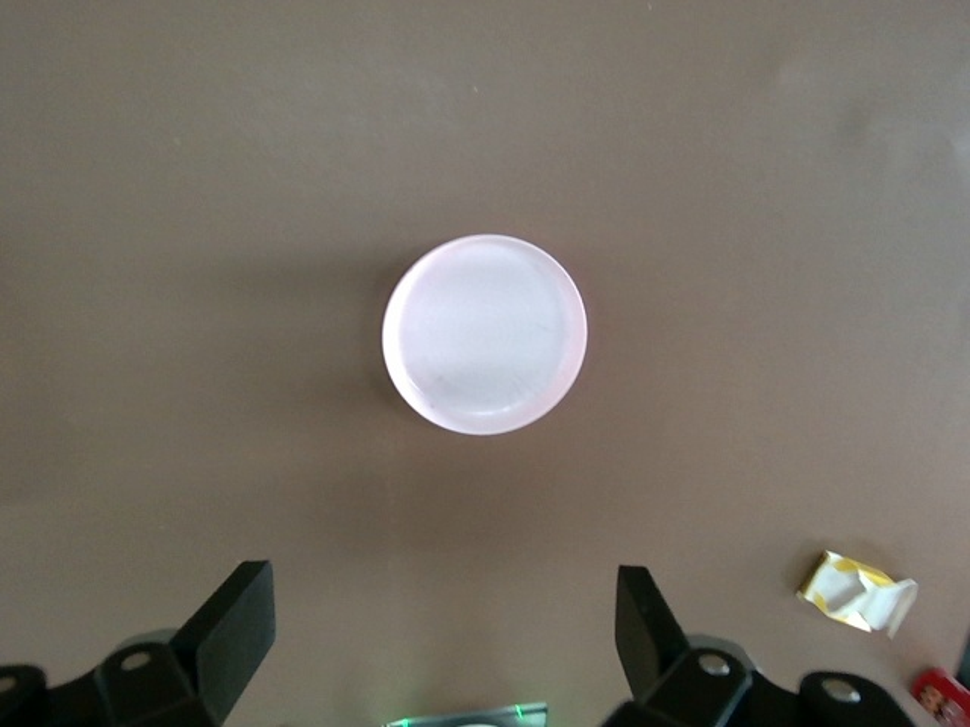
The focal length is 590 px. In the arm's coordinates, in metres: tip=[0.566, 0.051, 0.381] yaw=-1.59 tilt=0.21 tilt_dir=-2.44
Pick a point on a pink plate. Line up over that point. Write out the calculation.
Pink plate: pixel (485, 333)
Where the gripper would land: (413, 320)
Offset right in the image ~ 0.065 m
Offset up in the image ~ -0.016 m
Image right, in the arm's axes = (cos(yaw), sin(yaw)) = (cos(-1.59), sin(-1.59)) = (-0.019, -1.000)
Image up, in the arm's axes = (-sin(yaw), cos(yaw)) = (1.000, -0.019)
Move = offset right * image right + offset up * image up = 0.065 * (-0.019, -1.000) + (-0.016) * (1.000, -0.019) = (-0.017, -0.065) m
Target = tip + move = (0.566, 0.051) + (-0.017, -0.065) = (0.549, -0.014) m
Length of the move = sqrt((-0.017)**2 + (-0.065)**2) = 0.067 m
Lined up before the move (within 0.02 m)? 0.067 >= 0.02, so no
